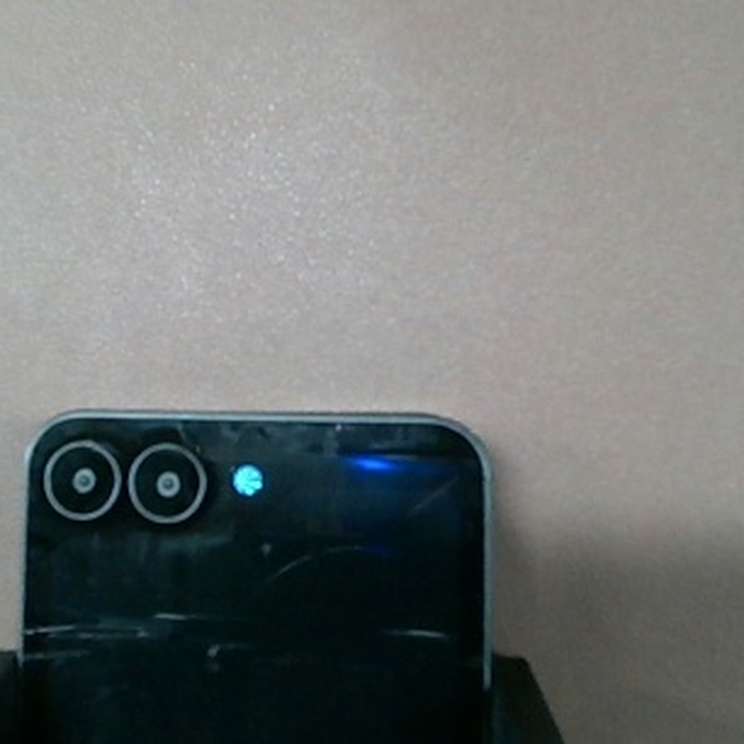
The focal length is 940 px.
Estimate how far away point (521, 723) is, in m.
0.129
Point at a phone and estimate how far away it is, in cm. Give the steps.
Pixel: (254, 652)
Opposite edges: (23, 669), (489, 669)
Span in pixels = 489 - 23 = 466 px
Physical span: about 7.2 cm
Depth = focal length * physical span / span in pixels = 940 * 7.2 / 466 = 14.5 cm
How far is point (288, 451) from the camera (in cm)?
14.6
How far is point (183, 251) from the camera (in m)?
0.165
